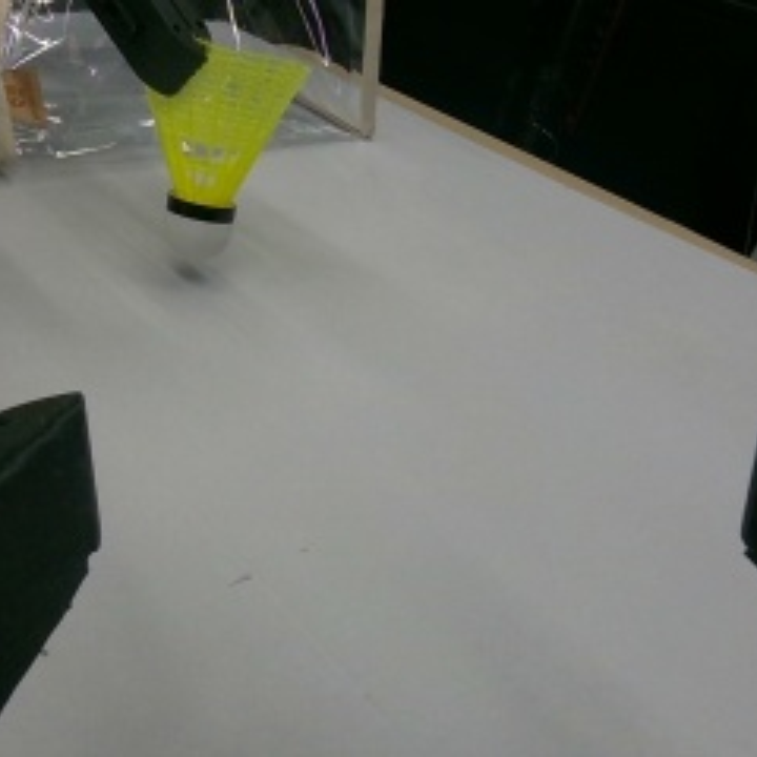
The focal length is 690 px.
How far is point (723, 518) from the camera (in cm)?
22.6
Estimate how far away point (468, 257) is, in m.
0.353
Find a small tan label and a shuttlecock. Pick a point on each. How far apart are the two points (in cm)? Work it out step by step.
Small tan label: pixel (20, 80), depth ~ 33.9 cm
Shuttlecock: pixel (216, 118), depth ~ 25.5 cm
Difference across the image ~ 12.6 cm
Depth difference = 33.9 - 25.5 = 8.4 cm
Straight-line distance = sqrt(difference across the image**2 + depth difference**2) = sqrt(12.6**2 + 8.4**2) = 15.1 cm
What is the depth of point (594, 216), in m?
0.441
